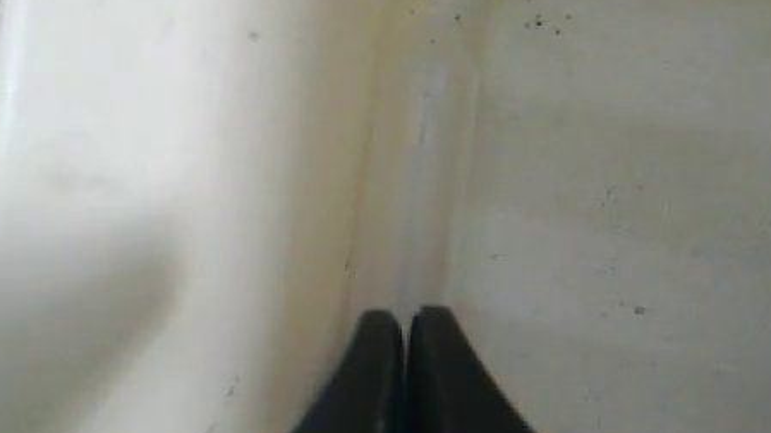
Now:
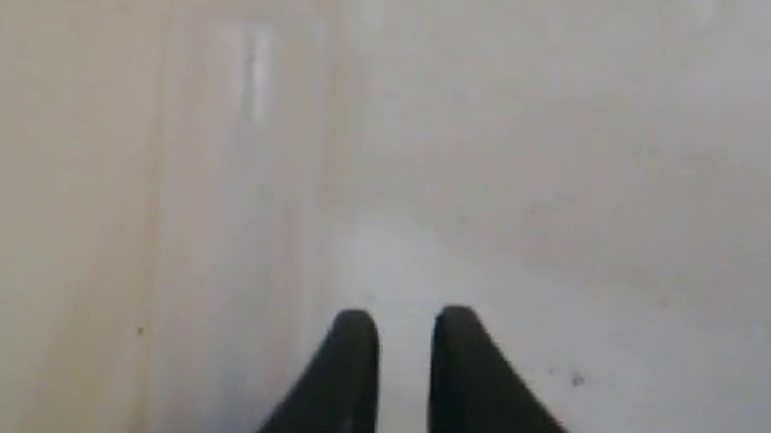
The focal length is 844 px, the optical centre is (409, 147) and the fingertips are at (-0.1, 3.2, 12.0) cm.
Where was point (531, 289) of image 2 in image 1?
[604, 249]
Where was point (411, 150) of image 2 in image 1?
[527, 155]
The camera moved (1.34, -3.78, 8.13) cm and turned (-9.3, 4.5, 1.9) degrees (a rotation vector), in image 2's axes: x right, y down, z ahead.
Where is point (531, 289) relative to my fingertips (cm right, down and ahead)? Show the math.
Match in image 1: (604, 249)
Lens distortion: small
Corrected for the turn = (604, 249) rotated by (9.3, -4.5, -1.9) degrees = (535, 106)
Shift in y = 106 - 289 = -183 px
Pixels from centre = 106 - 147 = -41 px
Depth = (focal length * move down - pixels from centre * move ahead) / shift = (844 * (-3.78) - (-41) * 8.13) / (-183) = (-3190.32 - (-333.33)) / (-183) = -2856.99 / (-183) = 15.6 cm
Right of the camera = (x - centre x) * depth / focal length = (531 - 409) * 15.6 / 844 = 2.3 cm
Down from the camera = (y - centre y) * depth / focal length = (289 - 147) * 15.6 / 844 = 2.6 cm
From the fingertips = (right, down, depth) - fingertips = (2.3, 2.6, 15.6) - (-0.1, 3.2, 12.0) = (2.4, -0.6, 3.6) cm
Between the fingers? no
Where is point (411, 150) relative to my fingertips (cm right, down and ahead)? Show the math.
Match in image 1: (527, 155)
Lens distortion: small
Corrected for the turn = (527, 155) rotated by (9.3, -4.5, -1.9) degrees = (459, 15)
Shift in y = 15 - 150 = -135 px
Pixels from centre = 15 - 147 = -132 px
Depth = (focal length * move down - pixels from centre * move ahead) / shift = (844 * (-3.78) - (-132) * 8.13) / (-135) = (-3190.32 - (-1073.16)) / (-135) = -2117.16 / (-135) = 15.7 cm
Right of the camera = (x - centre x) * depth / focal length = (411 - 409) * 15.7 / 844 = 0.0 cm
Down from the camera = (y - centre y) * depth / focal length = (150 - 147) * 15.7 / 844 = 0.1 cm
From the fingertips = (right, down, depth) - fingertips = (0.0, 0.1, 15.7) - (-0.1, 3.2, 12.0) = (0.1, -3.1, 3.7) cm
Between the fingers? no
